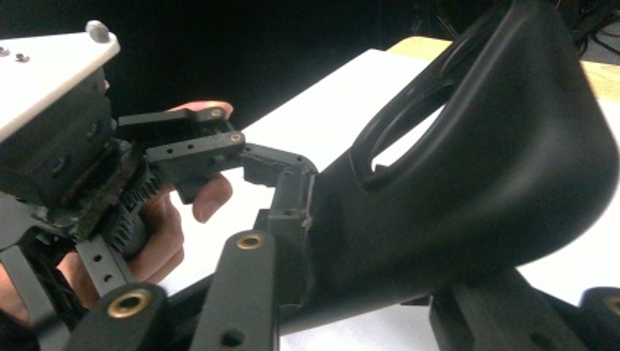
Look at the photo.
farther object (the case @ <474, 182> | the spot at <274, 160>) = spot at <274, 160>
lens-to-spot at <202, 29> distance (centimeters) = 92.0
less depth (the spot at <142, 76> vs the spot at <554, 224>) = spot at <554, 224>
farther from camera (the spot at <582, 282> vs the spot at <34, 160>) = spot at <582, 282>
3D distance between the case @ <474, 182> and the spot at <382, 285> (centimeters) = 3.2
